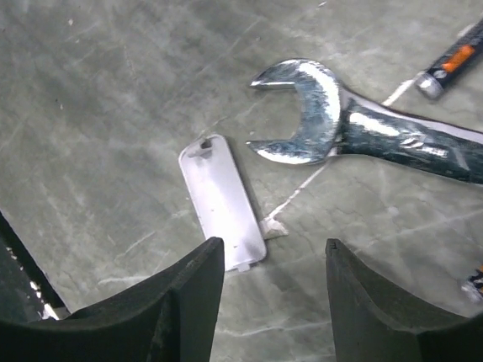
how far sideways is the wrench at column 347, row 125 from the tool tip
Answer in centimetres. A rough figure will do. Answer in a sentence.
Centering the tool tip on the wrench at column 347, row 125 calls for a sideways translation of 3 centimetres right.
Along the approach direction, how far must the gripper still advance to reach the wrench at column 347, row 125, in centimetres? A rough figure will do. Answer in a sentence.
In the gripper's forward direction, the gap from the tips to the wrench at column 347, row 125 measures 3 centimetres.
